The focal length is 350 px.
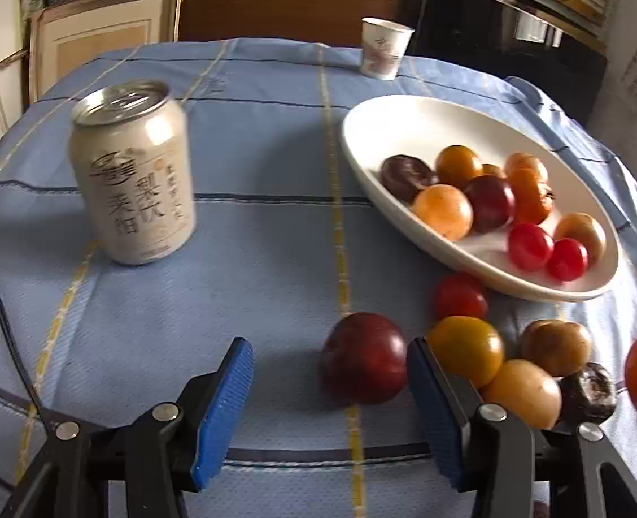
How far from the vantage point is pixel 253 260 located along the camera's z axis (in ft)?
0.648

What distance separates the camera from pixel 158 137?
13.8 centimetres

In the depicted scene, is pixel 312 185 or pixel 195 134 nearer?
pixel 312 185

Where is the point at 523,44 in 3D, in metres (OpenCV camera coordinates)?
(0.797, -0.848, 0.999)

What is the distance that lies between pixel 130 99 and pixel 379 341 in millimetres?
161

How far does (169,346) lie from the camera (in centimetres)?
15.5

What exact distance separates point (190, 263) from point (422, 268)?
139 millimetres

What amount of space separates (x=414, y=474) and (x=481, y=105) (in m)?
0.510

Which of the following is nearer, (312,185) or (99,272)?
(99,272)

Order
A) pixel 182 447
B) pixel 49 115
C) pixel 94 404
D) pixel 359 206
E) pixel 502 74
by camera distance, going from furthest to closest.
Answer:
1. pixel 502 74
2. pixel 49 115
3. pixel 359 206
4. pixel 94 404
5. pixel 182 447

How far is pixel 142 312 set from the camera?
0.539ft

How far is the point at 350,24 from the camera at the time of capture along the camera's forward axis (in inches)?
41.25

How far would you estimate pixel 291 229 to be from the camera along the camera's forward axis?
218 millimetres

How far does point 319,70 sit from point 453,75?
10.26 inches

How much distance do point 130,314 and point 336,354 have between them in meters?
0.109

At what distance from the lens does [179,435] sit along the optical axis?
0.234ft

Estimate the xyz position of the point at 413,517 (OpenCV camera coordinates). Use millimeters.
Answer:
(39, 109, 113)

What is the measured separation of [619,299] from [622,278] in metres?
0.037

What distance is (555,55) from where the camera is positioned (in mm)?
1011

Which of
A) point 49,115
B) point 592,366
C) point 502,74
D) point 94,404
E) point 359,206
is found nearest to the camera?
point 94,404

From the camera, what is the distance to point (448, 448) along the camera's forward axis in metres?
0.071

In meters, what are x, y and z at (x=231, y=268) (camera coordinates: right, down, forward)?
(-0.049, 0.006, 0.191)

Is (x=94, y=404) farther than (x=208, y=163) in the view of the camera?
No
